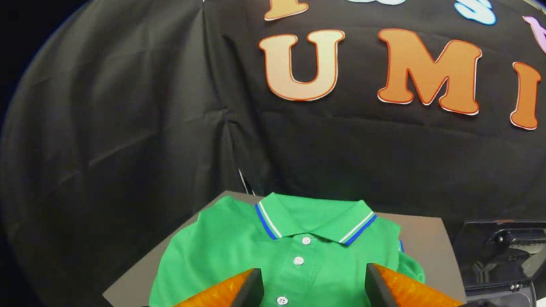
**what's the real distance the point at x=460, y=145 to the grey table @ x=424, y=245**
64.4 cm

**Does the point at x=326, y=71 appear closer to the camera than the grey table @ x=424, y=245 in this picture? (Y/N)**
N

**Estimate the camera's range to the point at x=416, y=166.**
71.2 cm

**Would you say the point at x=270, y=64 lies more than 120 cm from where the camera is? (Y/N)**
N

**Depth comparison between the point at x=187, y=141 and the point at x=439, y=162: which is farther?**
the point at x=187, y=141

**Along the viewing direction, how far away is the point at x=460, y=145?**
59.0 cm

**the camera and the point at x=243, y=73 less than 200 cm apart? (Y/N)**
Y

